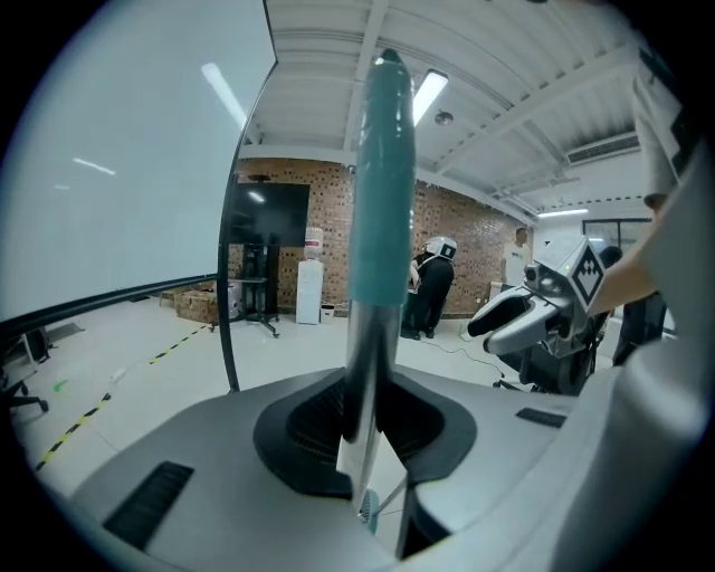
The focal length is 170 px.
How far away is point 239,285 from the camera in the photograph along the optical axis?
193.4 cm

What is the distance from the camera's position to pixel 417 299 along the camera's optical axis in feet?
6.539

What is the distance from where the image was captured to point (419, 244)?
267.5 centimetres

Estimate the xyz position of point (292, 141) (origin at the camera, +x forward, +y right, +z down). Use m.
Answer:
(2.119, -1.080, -2.274)

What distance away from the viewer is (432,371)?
1.347 meters

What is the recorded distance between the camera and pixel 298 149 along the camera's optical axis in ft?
6.857

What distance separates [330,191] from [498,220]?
3535mm

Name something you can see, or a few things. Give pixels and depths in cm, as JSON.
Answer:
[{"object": "dustpan handle", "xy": [380, 201], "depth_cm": 5.8}]

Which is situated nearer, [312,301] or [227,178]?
[227,178]

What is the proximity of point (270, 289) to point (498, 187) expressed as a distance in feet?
15.130

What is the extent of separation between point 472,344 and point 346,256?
6.989 ft

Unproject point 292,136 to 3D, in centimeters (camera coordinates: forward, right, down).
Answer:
(206.2, -106.7, -231.7)

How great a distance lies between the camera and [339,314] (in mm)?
2597

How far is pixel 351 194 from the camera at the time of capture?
2368mm

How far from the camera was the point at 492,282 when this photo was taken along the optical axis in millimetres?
3081

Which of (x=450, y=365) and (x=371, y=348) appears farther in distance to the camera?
(x=450, y=365)

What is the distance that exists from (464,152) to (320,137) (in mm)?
2179
